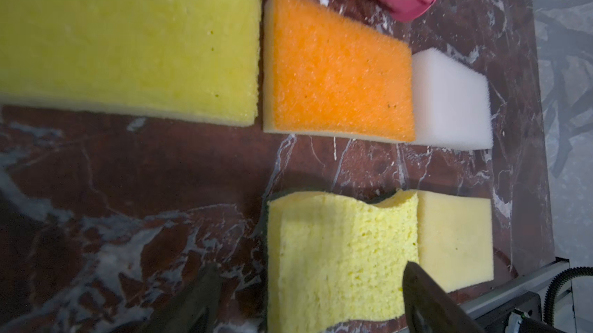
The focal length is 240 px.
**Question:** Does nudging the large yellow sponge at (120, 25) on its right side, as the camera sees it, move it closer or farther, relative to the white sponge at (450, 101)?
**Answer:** farther

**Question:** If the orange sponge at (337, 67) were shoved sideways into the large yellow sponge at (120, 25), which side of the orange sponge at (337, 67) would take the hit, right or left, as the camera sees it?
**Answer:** left

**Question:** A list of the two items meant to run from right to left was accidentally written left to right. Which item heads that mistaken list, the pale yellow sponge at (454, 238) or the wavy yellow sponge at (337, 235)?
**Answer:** the wavy yellow sponge

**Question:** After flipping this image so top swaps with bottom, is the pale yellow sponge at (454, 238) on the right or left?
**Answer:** right

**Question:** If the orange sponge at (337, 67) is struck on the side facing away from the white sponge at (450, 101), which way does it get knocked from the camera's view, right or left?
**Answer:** right

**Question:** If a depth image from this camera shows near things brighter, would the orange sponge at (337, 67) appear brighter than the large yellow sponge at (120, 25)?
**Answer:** no

